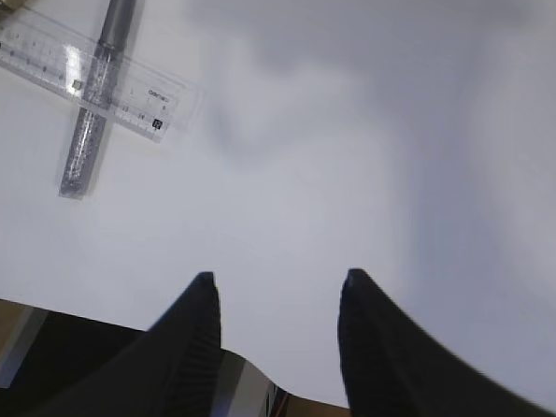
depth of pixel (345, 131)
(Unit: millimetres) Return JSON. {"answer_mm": 274}
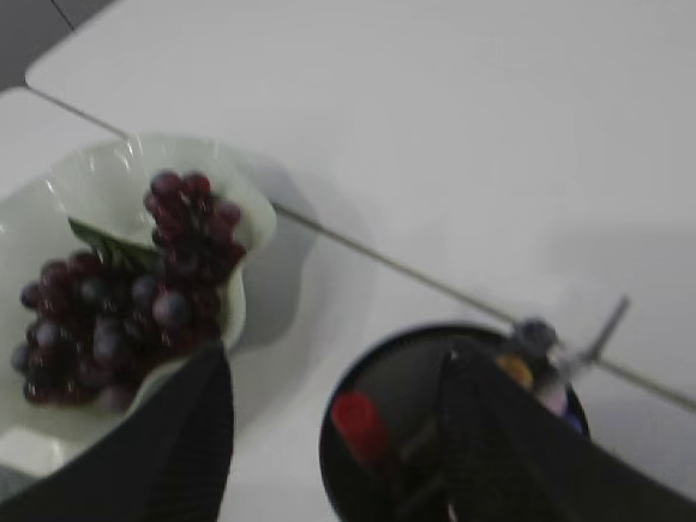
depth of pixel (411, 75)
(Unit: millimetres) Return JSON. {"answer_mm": 466}
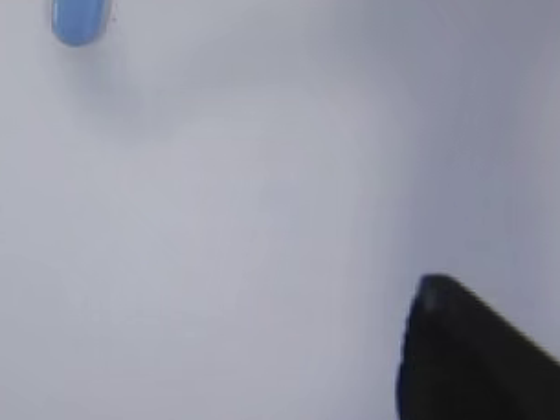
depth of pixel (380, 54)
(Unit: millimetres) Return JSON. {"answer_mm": 283}
